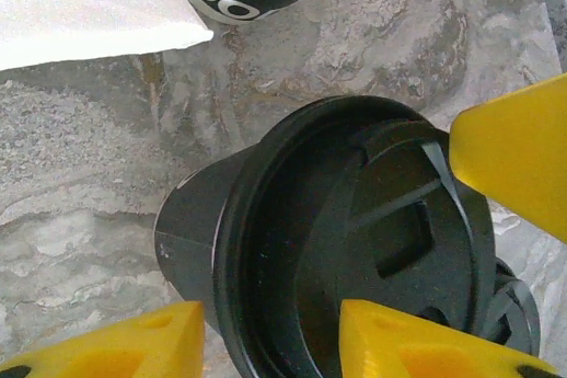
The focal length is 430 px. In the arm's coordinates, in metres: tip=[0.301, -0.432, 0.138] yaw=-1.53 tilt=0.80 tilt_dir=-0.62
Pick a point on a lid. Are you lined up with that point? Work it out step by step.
Lid: pixel (348, 207)
Going straight down, the gripper lands at: (254, 320)
Error right in the picture ≈ 0.016 m
Error up in the picture ≈ 0.025 m
Picture right, in the arm's axes = (cos(yaw), sin(yaw)) = (cos(-1.53), sin(-1.53)) = (0.041, -0.999)
Picture up, in the arm's axes = (-sin(yaw), cos(yaw)) = (0.999, 0.041)
Move = error right × picture right + error up × picture up = 0.016 × (0.041, -0.999) + 0.025 × (0.999, 0.041) = (0.026, -0.015) m
Goal = tip + move = (0.301, -0.432) + (0.026, -0.015) = (0.327, -0.447) m
Distance to move = √(0.026² + (-0.015)²) = 0.030 m
Lined up (within 0.02 m)? 0.030 ≥ 0.02, so no
